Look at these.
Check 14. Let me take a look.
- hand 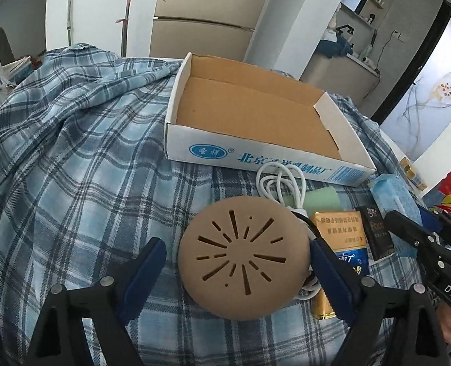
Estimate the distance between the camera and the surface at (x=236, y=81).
27.9 centimetres
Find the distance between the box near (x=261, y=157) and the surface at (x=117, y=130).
14.5 centimetres
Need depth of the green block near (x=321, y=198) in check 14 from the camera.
17.8 centimetres
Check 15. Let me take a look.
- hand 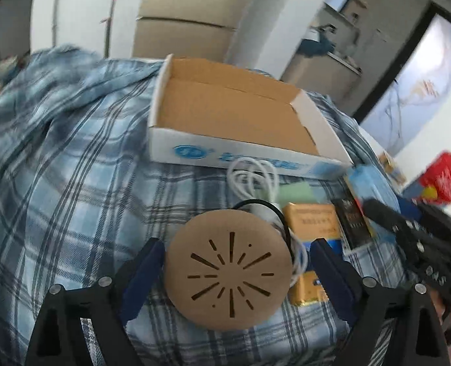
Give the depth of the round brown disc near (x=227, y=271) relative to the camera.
10.3 centimetres
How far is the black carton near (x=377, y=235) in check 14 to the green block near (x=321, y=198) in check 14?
7.6 centimetres
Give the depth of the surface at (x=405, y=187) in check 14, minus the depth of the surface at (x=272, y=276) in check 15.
2.4 centimetres
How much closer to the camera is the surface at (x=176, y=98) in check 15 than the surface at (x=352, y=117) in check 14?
6.4 centimetres
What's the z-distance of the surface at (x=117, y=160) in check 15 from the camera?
16.2 centimetres
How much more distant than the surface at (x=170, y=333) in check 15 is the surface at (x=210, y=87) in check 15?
18.9 centimetres
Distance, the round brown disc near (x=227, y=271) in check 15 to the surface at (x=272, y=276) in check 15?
2.5 centimetres
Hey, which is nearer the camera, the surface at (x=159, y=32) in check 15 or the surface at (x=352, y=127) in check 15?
the surface at (x=352, y=127) in check 15
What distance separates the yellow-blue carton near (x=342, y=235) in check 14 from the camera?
13.8 centimetres
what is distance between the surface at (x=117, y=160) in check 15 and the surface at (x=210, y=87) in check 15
19.4 centimetres
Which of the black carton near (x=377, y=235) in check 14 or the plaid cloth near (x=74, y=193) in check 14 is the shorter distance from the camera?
the plaid cloth
